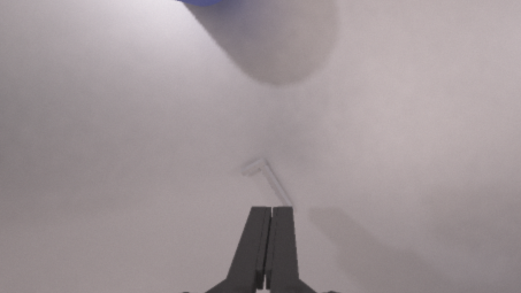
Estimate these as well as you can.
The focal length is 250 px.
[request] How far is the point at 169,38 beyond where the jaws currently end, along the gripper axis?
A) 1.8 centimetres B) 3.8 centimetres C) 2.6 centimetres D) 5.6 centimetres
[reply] D) 5.6 centimetres
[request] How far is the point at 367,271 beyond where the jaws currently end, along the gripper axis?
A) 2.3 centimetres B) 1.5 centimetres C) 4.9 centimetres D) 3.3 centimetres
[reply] C) 4.9 centimetres
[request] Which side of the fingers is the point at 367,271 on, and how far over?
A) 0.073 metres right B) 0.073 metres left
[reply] A) 0.073 metres right
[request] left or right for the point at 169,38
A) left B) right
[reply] A) left
